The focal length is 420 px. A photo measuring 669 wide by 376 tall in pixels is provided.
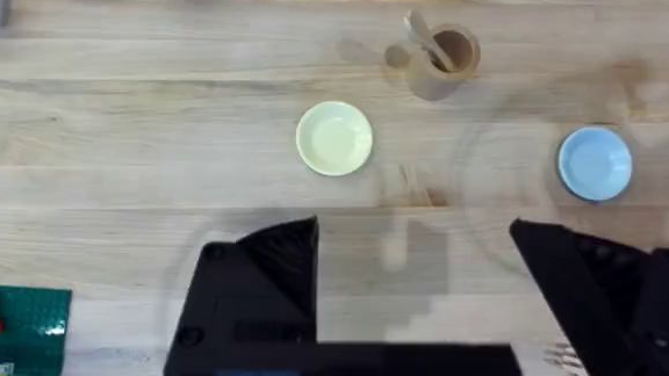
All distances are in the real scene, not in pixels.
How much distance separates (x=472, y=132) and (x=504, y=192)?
0.072 meters

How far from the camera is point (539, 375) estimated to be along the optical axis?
43.6 cm

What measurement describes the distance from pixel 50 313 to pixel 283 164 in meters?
0.275

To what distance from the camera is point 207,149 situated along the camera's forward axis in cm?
44.1

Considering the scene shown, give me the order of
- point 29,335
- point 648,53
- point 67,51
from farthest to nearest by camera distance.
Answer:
point 648,53 → point 67,51 → point 29,335

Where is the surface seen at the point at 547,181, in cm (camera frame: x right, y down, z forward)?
(22.9, -0.7, 46.3)

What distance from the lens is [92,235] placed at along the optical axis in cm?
42.1

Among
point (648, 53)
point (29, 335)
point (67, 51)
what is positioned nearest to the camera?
point (29, 335)

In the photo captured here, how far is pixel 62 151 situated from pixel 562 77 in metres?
0.543

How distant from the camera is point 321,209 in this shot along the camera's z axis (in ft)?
1.448

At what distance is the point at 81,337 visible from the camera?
1.335 feet

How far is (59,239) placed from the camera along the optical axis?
0.417 metres

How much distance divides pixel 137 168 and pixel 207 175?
0.072 metres

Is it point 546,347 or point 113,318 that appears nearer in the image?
point 113,318

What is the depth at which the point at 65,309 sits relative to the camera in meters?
0.408

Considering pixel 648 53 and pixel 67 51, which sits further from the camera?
pixel 648 53

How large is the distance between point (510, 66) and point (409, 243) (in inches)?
8.90

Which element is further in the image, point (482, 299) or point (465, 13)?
point (465, 13)

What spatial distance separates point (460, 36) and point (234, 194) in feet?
0.903

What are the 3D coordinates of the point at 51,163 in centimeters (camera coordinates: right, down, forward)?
(-29.1, -2.6, 42.7)

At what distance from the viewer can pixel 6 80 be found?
43.4 cm

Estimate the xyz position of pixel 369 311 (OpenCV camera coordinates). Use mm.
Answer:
(36, 127, 432)

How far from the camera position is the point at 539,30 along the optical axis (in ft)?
1.592
